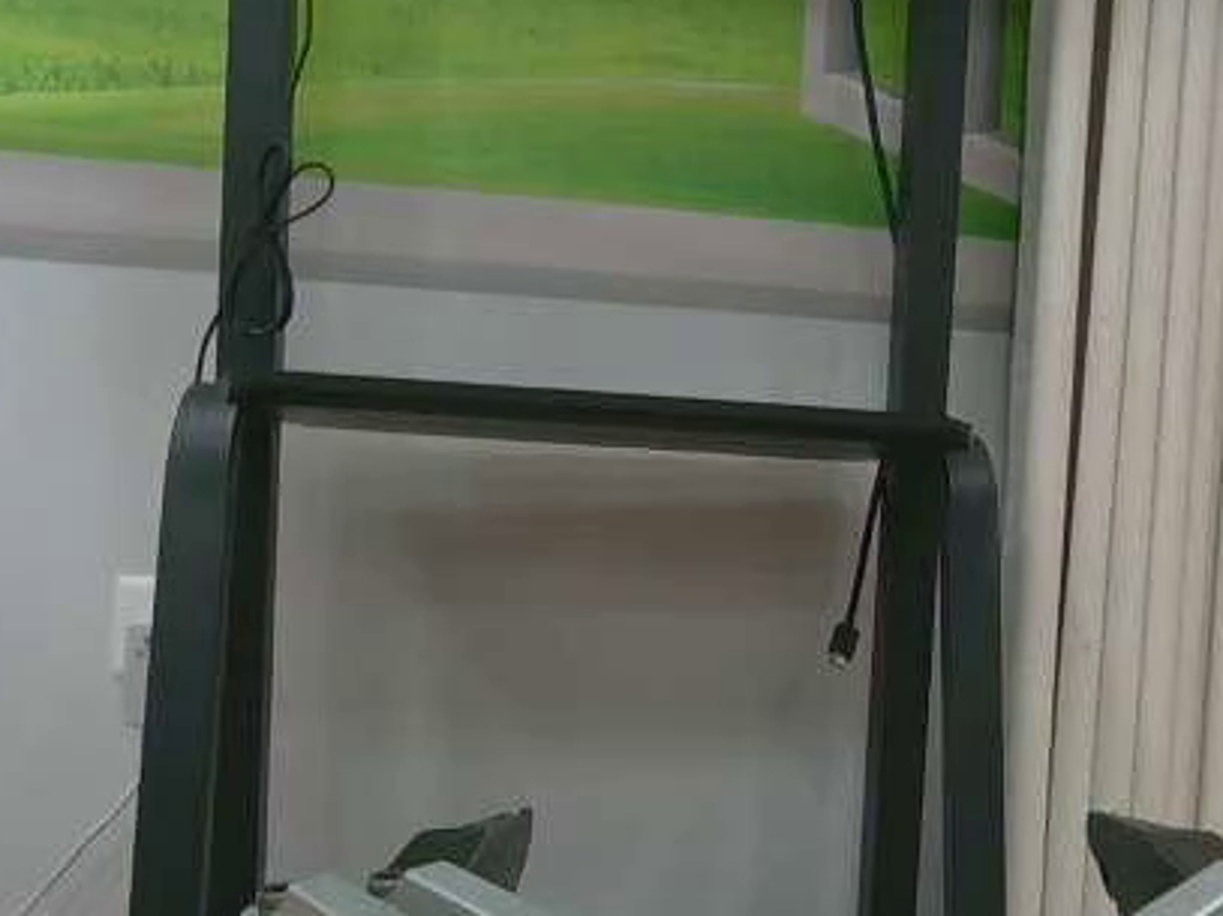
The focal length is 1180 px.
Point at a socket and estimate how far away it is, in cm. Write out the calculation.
Location: (124, 632)
Edges: (123, 724), (136, 575)
Span in pixels = √((136 - 123)² + (724 - 575)²) = 150 px
True span ≈ 12.5 cm
Distance = focal length × true span / span in pixels = 1180 × 12.5 / 150 = 98.3 cm
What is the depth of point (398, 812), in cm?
101.6
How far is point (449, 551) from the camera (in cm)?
100.9
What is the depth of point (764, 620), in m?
1.059
